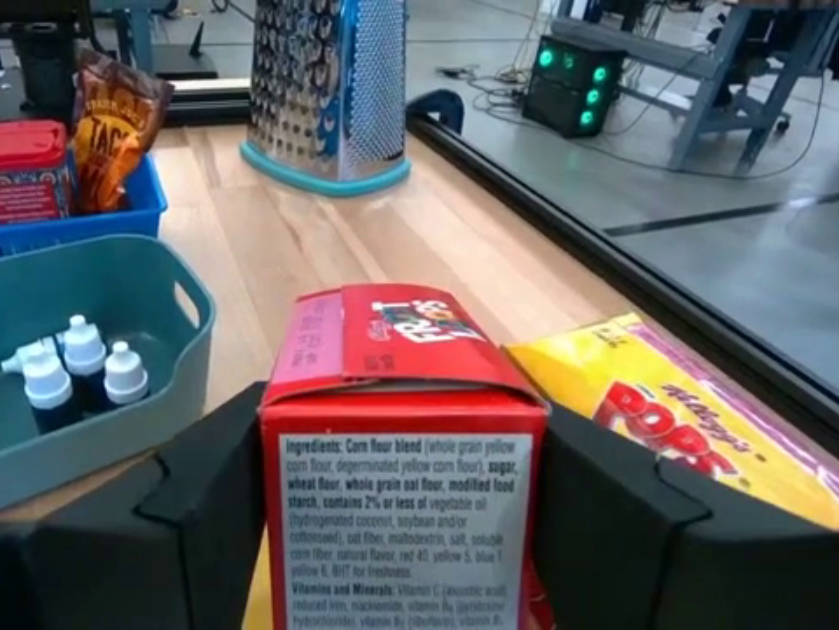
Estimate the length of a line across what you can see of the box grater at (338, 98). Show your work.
Actual span ≈ 13.7 cm
Endpoints: (250, 98), (404, 98)
Span in the image = 404 - 250 = 154 px
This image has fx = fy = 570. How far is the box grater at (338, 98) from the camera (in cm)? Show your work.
Distance from the camera = focal length · actual span / span in the image = 570 · 13.7 / 154 = 50.7 cm
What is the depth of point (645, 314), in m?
0.36
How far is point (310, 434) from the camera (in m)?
0.08
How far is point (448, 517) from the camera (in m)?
0.09
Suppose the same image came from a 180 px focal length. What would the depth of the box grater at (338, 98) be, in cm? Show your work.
Distance from the camera = focal length · actual span / span in the image = 180 · 13.7 / 154 = 16.0 cm
